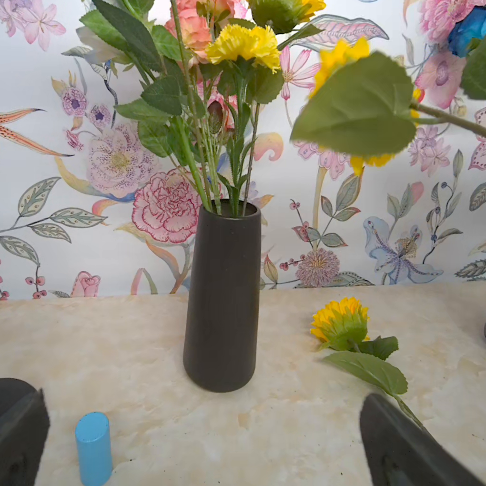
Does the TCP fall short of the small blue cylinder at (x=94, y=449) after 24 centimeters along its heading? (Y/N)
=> N
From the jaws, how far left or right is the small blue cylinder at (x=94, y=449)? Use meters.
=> My estimate is 0.097 meters to the left.
